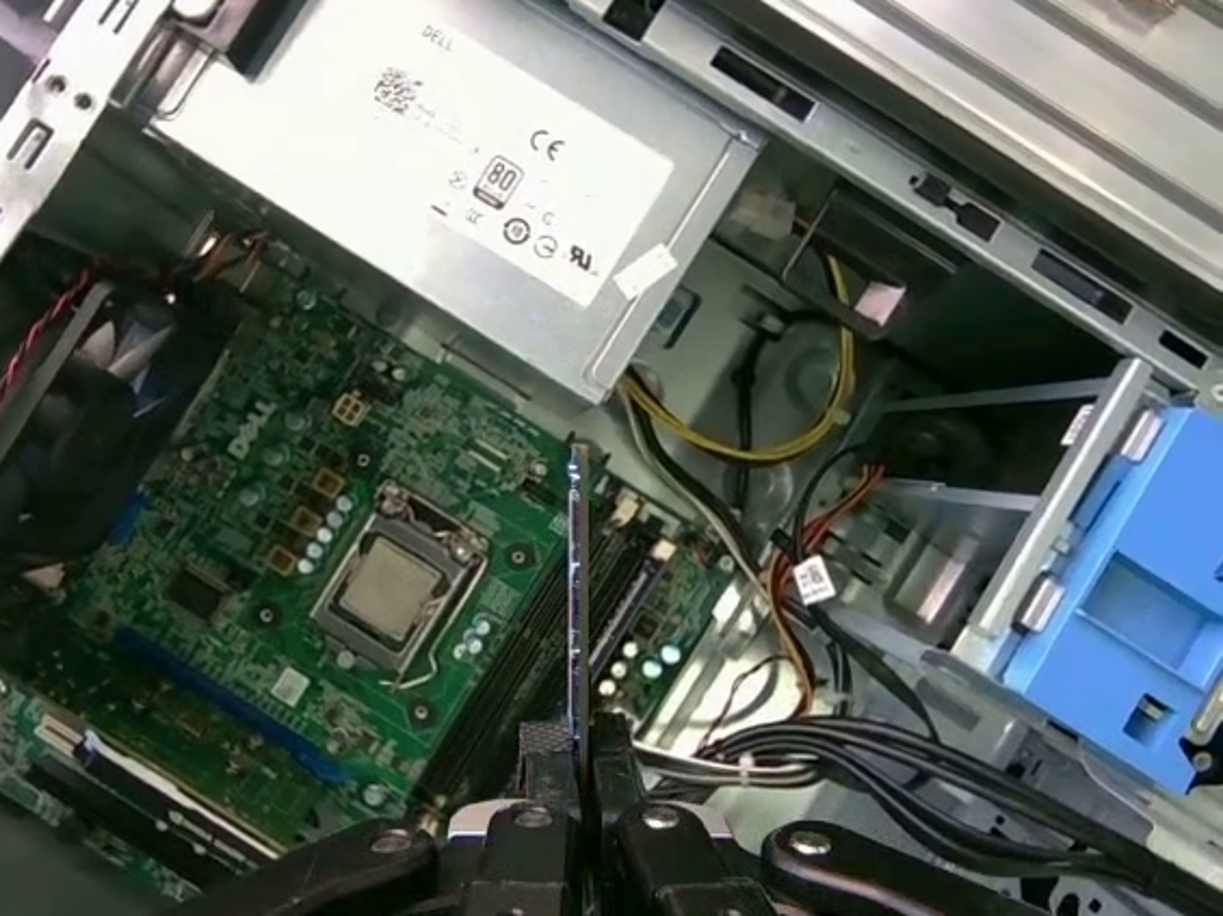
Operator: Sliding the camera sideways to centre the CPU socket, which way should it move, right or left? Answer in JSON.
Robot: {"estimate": "left"}
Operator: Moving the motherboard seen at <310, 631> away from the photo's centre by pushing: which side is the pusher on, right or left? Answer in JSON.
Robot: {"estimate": "right"}
